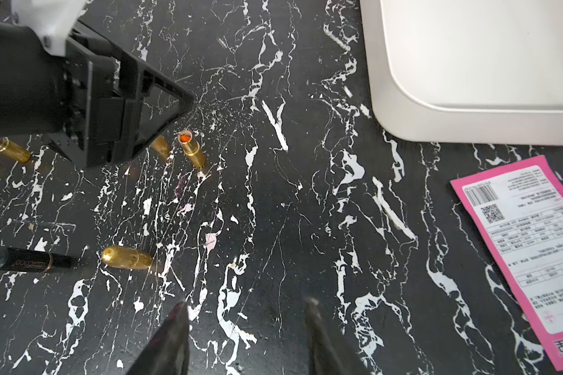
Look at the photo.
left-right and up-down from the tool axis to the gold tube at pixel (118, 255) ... Left: 0.121 metres, down: 0.081 metres
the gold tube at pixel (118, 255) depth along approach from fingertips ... 0.110 metres
